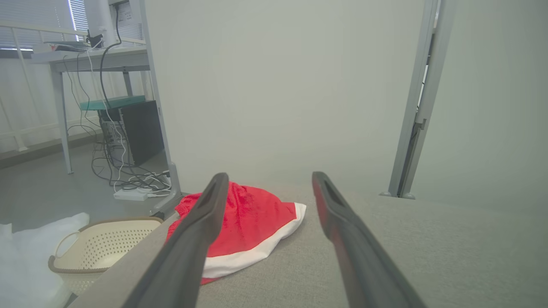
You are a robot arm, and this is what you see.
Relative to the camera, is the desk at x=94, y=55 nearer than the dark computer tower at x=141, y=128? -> yes
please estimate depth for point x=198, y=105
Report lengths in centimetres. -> 85.2 cm
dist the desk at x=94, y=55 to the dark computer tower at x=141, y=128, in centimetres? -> 69.8 cm
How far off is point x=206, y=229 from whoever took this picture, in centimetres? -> 7.6 cm
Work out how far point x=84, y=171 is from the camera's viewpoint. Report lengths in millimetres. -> 1470 mm
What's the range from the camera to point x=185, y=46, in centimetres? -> 77.8 cm
